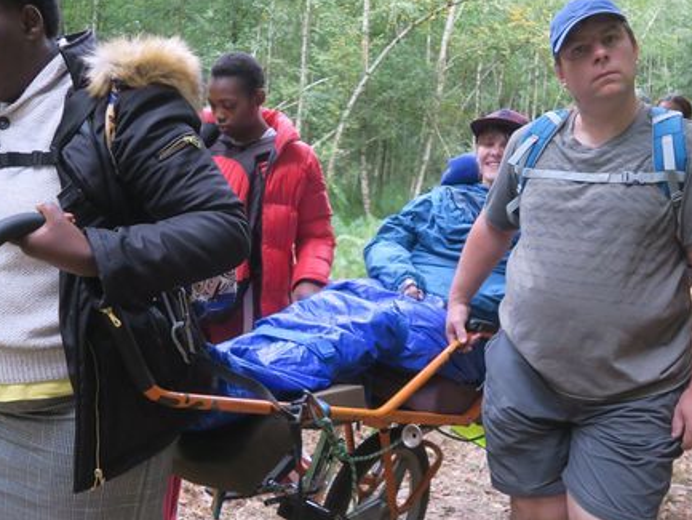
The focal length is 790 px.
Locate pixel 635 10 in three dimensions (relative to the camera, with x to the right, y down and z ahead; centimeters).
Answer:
(1144, -986, 3099)

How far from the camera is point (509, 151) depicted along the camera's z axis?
2.83m

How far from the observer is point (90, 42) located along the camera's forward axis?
2.04 metres

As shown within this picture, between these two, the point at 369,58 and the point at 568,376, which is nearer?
the point at 568,376

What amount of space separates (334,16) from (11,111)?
17543 mm

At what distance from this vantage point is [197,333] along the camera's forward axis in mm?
2220

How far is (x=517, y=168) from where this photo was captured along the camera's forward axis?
109 inches

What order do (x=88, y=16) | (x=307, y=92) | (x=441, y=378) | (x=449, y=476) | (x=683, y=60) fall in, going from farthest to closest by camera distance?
(x=683, y=60)
(x=307, y=92)
(x=88, y=16)
(x=449, y=476)
(x=441, y=378)

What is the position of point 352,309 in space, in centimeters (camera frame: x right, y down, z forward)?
(2, 19, 299)

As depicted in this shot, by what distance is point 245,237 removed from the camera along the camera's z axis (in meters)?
1.81

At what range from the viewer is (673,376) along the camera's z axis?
2496 millimetres

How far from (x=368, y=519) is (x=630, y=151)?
1871 millimetres

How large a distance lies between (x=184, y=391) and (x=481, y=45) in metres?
21.3

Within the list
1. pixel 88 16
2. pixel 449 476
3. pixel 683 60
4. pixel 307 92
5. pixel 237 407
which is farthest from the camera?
pixel 683 60

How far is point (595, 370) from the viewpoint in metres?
2.50

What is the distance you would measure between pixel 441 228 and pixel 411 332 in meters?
0.79

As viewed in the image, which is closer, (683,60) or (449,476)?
(449,476)

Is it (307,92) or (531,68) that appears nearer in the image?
(307,92)

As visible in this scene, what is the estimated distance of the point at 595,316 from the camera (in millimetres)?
2470

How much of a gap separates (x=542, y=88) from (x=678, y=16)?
8965 millimetres

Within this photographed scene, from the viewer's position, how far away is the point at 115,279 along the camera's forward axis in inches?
64.1

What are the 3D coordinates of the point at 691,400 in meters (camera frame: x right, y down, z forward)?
(1.05, 0.43, 2.45)

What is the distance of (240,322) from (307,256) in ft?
1.48
